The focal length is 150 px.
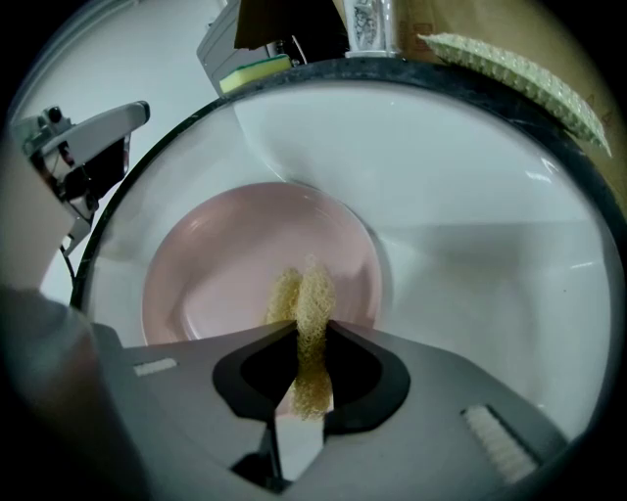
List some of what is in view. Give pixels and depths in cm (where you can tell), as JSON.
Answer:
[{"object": "plate", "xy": [220, 266], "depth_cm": 17.0}, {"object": "yellow mesh sponge", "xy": [306, 311]}]

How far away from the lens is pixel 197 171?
180 millimetres

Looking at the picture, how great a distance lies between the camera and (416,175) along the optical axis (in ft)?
0.290

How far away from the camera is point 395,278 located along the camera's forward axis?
132mm

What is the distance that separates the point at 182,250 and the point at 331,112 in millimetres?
231

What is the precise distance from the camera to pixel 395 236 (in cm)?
13.9

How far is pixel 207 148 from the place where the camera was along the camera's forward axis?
17.7cm

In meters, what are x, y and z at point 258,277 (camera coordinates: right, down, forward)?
(-0.068, 0.035, 0.168)

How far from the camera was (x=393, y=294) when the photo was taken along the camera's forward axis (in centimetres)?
12.9

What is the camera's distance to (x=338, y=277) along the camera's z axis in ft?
0.504

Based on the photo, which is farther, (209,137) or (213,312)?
(209,137)

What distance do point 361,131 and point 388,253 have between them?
0.376ft

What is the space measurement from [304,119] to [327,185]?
7.5cm

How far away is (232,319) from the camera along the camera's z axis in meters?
0.148

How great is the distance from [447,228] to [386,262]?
6.5cm

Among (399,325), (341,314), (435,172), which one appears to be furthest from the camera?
(341,314)

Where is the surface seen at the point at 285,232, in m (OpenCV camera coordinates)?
(-0.038, -0.020, 0.185)

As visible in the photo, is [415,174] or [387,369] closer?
[387,369]
